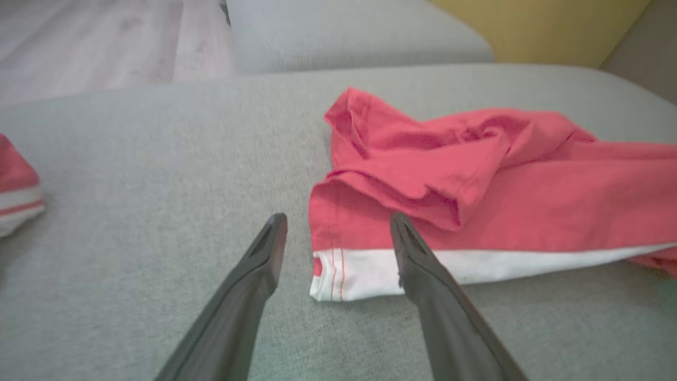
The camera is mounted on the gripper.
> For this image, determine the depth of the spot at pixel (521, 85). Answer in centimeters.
34.4 centimeters
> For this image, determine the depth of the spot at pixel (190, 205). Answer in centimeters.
16.9 centimeters
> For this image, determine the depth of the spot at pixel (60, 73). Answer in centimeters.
97.6 centimeters
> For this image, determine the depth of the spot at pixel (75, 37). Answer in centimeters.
119.4 centimeters
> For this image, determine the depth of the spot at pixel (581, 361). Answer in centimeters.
13.6 centimeters
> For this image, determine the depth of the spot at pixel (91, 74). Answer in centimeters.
98.2 centimeters
